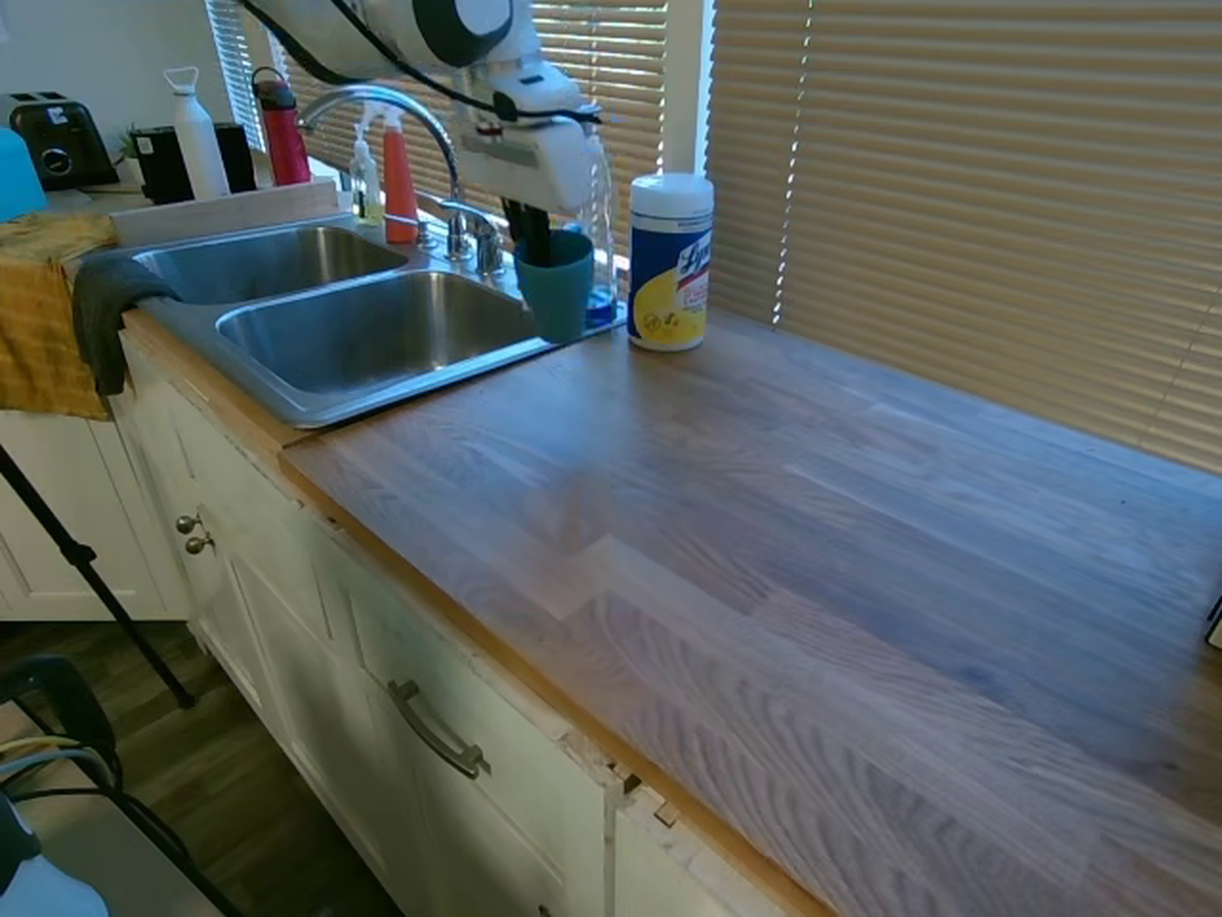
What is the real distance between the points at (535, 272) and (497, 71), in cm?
19.4
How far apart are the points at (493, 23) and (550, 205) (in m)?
0.15
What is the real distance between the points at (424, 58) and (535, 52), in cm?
12.7
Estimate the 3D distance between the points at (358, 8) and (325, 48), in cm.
5.1
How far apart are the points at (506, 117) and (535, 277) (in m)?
0.17
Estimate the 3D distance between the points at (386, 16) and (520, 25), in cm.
13.0
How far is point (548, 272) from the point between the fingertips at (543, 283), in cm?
1.8
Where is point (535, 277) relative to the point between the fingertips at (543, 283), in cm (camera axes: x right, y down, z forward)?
-0.6, -0.2, -1.8
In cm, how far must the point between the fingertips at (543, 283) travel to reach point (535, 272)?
2.5
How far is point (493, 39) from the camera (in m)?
0.57
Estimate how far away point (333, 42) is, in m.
0.58
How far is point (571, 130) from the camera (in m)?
0.64
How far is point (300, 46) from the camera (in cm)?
58.7
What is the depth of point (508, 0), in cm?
58.2
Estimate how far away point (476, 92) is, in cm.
64.7
